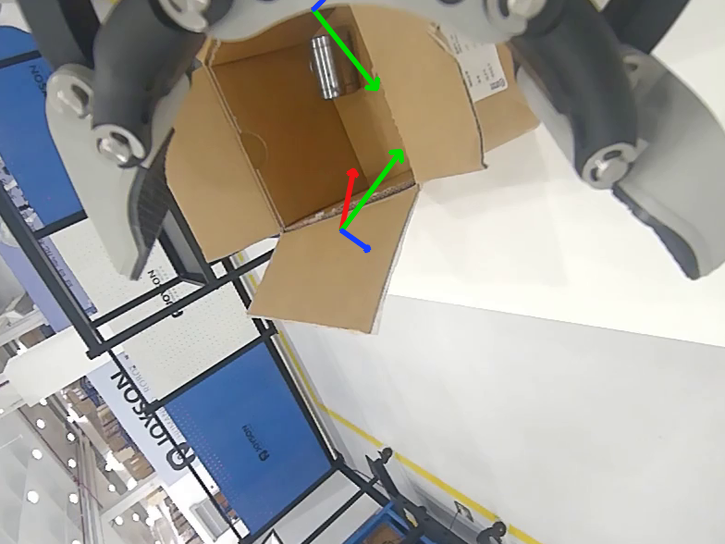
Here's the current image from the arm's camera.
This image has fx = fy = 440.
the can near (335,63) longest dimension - 3.4 in
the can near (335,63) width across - 2.4 in
